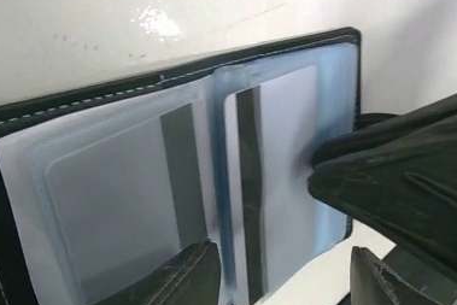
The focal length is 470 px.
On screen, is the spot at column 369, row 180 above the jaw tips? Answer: yes
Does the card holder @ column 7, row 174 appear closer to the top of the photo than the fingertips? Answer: yes
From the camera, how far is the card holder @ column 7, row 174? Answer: 112 millimetres
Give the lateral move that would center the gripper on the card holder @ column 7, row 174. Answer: left by 65 millimetres
